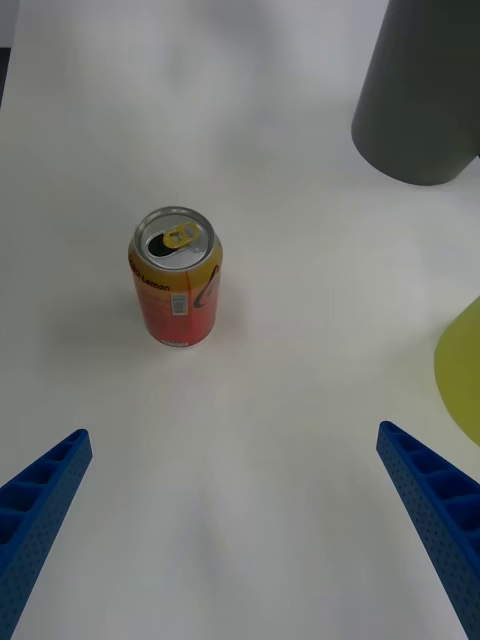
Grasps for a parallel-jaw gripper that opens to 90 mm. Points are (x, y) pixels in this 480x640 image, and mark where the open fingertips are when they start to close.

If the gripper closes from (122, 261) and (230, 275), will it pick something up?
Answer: Yes

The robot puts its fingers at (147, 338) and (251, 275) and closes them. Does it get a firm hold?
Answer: No

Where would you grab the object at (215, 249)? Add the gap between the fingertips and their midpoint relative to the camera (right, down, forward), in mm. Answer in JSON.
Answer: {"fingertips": [[115, 269], [234, 267]], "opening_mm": 85, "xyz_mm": [-43, -39, 284]}

